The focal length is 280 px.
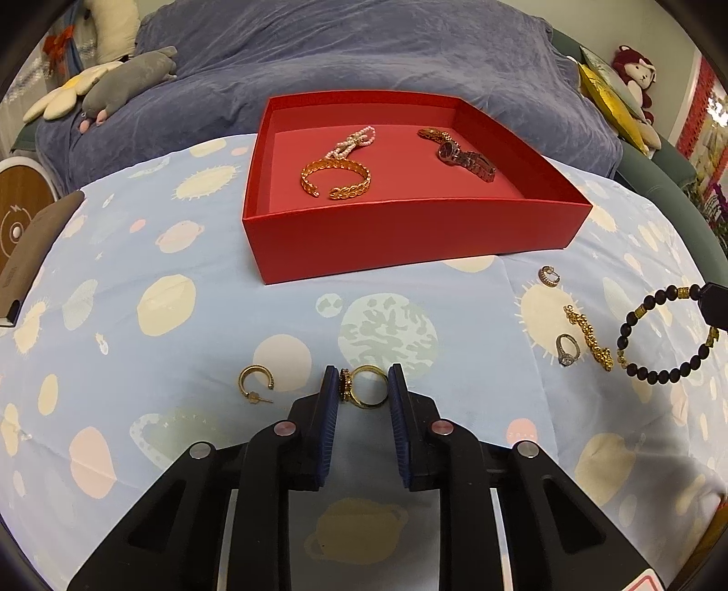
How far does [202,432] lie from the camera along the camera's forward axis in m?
0.11

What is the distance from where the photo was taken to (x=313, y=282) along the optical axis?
0.16m

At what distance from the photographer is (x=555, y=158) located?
2.255 ft

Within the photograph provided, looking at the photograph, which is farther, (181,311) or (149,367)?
(181,311)

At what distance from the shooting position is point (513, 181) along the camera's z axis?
0.788 feet

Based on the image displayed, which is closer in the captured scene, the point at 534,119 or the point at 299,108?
the point at 299,108

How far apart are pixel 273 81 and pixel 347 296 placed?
2.329 feet

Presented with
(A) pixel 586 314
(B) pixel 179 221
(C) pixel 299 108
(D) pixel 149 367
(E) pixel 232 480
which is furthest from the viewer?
(C) pixel 299 108

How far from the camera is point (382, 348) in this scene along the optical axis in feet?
0.46

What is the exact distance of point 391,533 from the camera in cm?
9.0

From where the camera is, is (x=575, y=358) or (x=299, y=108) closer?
(x=575, y=358)

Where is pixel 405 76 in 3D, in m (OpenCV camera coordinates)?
(0.105, -0.606, 0.556)

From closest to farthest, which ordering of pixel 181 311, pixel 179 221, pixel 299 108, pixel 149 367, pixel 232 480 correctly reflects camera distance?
1. pixel 232 480
2. pixel 149 367
3. pixel 181 311
4. pixel 179 221
5. pixel 299 108

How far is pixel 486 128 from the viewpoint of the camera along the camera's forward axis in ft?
0.83

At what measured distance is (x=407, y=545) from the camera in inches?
3.43

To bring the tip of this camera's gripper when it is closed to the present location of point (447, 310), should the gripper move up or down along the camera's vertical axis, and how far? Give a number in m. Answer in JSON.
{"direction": "up", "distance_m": 0.032}

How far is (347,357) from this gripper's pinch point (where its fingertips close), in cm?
1.4

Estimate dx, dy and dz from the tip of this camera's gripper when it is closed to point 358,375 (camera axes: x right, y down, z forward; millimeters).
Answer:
(-3, -2, 1)

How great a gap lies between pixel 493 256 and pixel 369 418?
0.14 metres

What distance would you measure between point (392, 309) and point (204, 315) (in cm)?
10.6

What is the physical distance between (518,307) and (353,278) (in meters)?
0.10

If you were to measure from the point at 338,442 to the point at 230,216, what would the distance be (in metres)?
0.17

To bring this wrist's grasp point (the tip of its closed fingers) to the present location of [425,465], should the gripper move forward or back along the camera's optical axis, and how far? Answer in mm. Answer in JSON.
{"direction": "back", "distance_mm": 63}

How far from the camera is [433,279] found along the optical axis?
0.17 metres

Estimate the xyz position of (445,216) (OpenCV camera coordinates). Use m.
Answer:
(0.042, -0.048, 0.141)

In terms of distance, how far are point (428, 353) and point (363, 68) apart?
30.33 inches

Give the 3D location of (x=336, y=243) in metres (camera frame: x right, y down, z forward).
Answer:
(-0.015, -0.032, 0.142)
